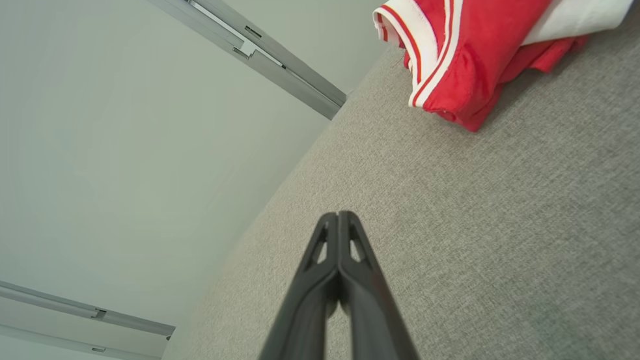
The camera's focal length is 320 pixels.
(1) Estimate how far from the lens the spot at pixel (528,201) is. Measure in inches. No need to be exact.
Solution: Around 6 in.
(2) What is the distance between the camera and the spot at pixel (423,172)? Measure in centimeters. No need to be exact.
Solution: Around 22 cm.
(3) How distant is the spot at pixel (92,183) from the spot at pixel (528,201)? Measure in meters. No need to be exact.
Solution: Around 0.83 m.
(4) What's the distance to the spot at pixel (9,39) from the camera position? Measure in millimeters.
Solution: Around 545 mm.
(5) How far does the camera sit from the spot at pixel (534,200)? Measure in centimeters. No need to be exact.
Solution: Around 15 cm.
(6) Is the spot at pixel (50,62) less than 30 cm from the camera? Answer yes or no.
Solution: No.
